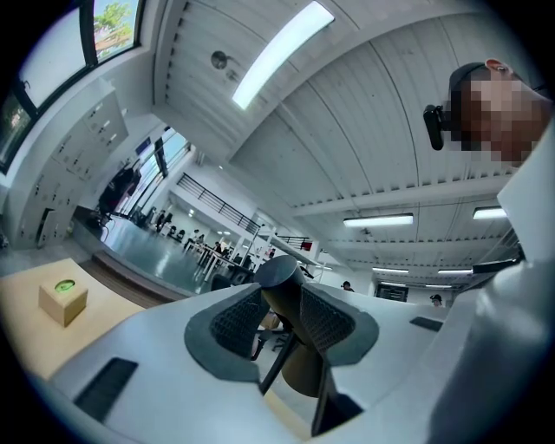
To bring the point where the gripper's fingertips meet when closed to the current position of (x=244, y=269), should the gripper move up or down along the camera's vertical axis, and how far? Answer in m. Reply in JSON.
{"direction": "down", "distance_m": 0.317}

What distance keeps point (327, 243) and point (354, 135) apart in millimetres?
3279

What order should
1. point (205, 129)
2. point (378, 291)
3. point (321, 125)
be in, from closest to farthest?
point (321, 125) < point (205, 129) < point (378, 291)

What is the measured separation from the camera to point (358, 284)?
4438mm

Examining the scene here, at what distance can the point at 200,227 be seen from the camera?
5.488 metres

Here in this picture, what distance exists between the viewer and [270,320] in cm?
206.4

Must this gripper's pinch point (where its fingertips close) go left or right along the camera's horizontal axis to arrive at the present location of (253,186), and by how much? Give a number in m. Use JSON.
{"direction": "left", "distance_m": 0.541}

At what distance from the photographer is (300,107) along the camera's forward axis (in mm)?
1205

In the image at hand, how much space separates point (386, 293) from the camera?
4.841 meters

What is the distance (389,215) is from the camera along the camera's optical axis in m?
1.654

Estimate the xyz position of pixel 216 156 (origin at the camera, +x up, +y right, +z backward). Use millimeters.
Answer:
(1171, -1146, -2137)

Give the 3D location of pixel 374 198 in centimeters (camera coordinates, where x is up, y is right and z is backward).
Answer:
(34.7, 149.8, -178.5)

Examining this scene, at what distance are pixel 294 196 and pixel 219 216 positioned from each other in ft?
11.421

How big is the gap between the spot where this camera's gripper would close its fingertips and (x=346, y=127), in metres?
1.720

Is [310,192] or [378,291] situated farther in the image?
[378,291]

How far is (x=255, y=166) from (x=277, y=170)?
476mm

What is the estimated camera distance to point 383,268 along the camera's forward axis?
357.9 cm

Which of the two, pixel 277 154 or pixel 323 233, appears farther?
pixel 323 233

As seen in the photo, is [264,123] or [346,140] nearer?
[346,140]

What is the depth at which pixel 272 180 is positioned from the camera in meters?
2.612

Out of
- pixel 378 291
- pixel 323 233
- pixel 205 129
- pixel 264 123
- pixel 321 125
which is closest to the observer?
pixel 321 125

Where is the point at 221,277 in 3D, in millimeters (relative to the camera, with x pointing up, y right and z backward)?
(-441, -443, -922)

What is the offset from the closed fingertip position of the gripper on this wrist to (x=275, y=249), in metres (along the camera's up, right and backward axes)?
(-0.532, -0.078, -2.477)

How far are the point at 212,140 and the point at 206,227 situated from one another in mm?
4403

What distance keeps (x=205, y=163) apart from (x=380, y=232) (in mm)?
6159

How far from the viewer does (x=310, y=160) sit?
1.831m

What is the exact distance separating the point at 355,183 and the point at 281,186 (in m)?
1.420
